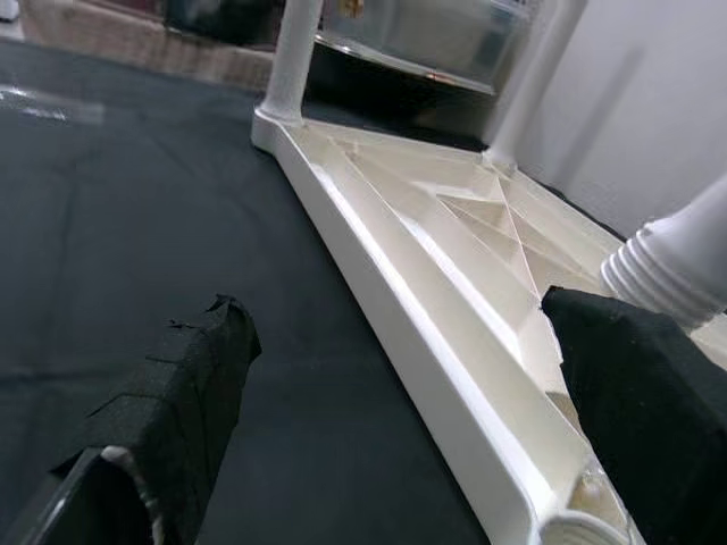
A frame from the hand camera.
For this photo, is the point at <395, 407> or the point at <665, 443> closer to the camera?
point at <665, 443>
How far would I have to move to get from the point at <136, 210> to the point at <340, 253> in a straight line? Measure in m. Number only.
0.15
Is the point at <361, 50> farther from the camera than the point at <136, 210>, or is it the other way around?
point at <361, 50>
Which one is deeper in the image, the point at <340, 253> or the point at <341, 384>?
point at <340, 253>
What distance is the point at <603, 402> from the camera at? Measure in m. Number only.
0.08
